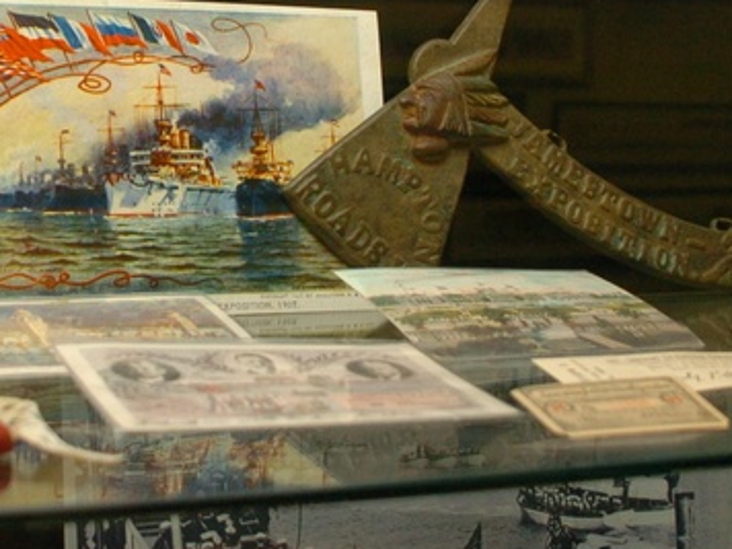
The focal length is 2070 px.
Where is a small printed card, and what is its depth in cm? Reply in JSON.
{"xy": [270, 385], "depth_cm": 69.2}
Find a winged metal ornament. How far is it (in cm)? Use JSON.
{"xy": [478, 120], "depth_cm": 86.1}
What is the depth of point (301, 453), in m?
0.672
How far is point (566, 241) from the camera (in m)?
0.901
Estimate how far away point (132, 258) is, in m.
0.794
